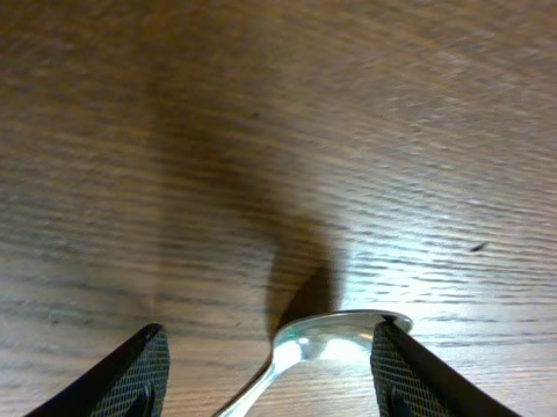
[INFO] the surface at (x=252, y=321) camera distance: 105 millimetres
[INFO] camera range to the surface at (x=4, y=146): 70 millimetres
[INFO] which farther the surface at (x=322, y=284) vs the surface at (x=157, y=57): the surface at (x=322, y=284)
